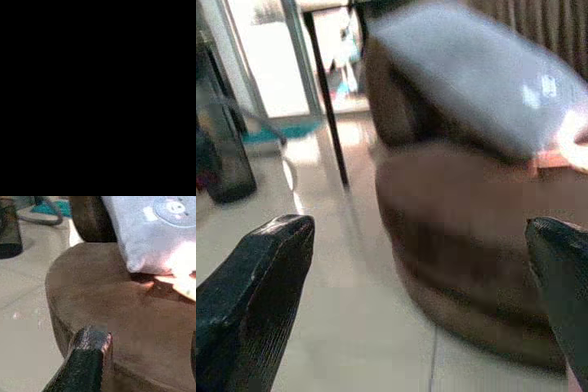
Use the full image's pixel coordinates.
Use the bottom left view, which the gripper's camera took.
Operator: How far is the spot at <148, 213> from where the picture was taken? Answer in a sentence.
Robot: From where the picture was taken, the spot at <148, 213> is about 0.455 m away.
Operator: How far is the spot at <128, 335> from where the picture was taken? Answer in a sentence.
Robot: From where the picture was taken, the spot at <128, 335> is about 0.430 m away.
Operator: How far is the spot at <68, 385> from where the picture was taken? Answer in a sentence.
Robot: From where the picture was taken, the spot at <68, 385> is about 0.065 m away.
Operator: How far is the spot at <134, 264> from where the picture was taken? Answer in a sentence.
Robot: From where the picture was taken, the spot at <134, 264> is about 0.434 m away.
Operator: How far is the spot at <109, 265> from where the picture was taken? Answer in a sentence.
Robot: From where the picture was taken, the spot at <109, 265> is about 0.578 m away.
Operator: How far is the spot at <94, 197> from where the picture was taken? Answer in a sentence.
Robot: From where the picture was taken, the spot at <94, 197> is about 0.697 m away.
